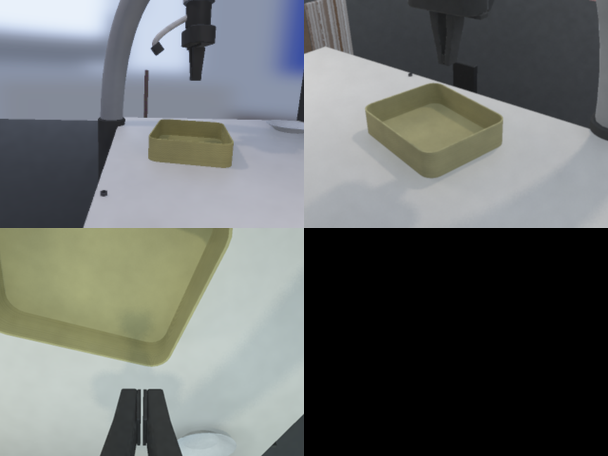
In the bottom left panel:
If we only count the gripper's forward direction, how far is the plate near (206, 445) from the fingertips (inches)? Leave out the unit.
6.2

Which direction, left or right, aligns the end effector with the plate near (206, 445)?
right

